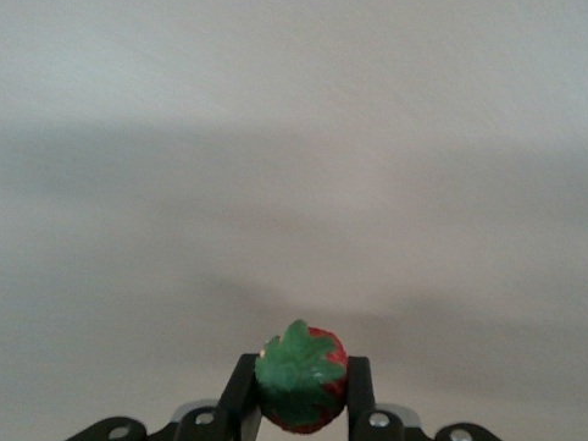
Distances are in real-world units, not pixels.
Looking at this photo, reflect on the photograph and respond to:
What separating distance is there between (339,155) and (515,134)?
0.235 ft

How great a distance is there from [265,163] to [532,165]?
0.11 meters

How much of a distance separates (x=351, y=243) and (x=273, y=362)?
0.262 feet

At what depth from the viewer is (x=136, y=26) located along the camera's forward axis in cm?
20.0

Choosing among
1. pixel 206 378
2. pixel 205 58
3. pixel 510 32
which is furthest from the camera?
pixel 206 378

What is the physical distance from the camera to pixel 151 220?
216 mm

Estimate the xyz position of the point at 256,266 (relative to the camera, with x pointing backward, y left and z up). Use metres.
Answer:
(-0.212, 0.016, -0.021)

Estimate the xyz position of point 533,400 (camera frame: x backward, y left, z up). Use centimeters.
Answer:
(-20.4, -10.8, -8.1)

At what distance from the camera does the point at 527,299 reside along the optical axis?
196 mm

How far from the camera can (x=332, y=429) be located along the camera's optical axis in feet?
0.73

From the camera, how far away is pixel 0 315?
0.783ft

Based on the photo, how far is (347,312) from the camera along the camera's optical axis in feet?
0.69

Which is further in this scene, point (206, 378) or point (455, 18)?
point (206, 378)

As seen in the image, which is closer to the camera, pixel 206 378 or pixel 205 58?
pixel 205 58

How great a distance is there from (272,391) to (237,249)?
89 mm

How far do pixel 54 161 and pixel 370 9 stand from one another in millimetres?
151

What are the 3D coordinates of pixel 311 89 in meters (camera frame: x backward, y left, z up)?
(-0.193, -0.007, 0.053)

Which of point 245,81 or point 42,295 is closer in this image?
point 245,81

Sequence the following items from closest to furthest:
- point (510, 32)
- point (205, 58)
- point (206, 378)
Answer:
1. point (510, 32)
2. point (205, 58)
3. point (206, 378)

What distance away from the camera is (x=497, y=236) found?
19.2cm

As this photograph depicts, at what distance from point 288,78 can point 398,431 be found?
13.9cm

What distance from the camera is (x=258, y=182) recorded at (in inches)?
8.05

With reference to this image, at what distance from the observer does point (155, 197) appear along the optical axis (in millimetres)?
213
